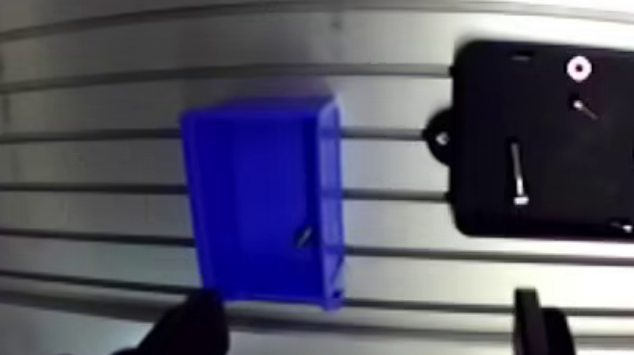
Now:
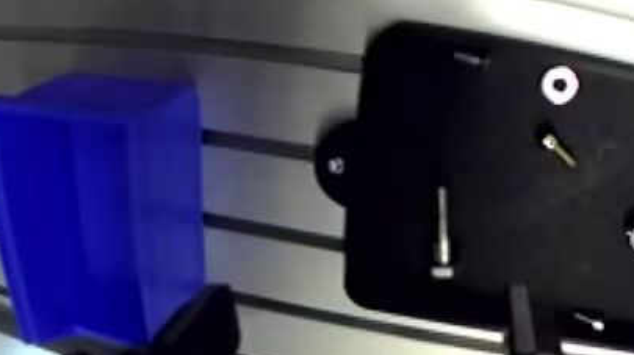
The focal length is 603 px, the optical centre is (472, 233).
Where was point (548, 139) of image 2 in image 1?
[577, 103]
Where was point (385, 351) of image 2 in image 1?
[487, 275]
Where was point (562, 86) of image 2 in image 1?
[581, 68]
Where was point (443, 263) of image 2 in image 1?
[520, 194]
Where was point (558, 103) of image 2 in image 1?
[579, 80]
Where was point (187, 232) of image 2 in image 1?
[332, 205]
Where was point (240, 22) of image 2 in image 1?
[365, 51]
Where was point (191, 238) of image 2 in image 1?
[335, 209]
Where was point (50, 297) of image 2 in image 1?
[223, 267]
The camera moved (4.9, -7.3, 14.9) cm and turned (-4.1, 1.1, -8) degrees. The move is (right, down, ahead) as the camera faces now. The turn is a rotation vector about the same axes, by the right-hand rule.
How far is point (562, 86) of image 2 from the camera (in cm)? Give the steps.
In image 1: (581, 68)
Lens distortion: too large to triangulate
Depth ~ 27.5 cm
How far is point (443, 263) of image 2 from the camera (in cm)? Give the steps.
In image 1: (520, 194)
Lens distortion: small
Without the rotation = (520, 194) rotated by (4.1, -1.1, 8) degrees = (517, 157)
Parallax in y = 157 - 263 = -106 px
Pixels from centre = 157 - 233 = -76 px
Depth = (focal length * move down - pixels from centre * move ahead) / parallax = (603 * (-7.3) - (-76) * 14.9) / (-106) = (-4401.9 - (-1132.4)) / (-106) = -3269.5 / (-106) = 30.8 cm
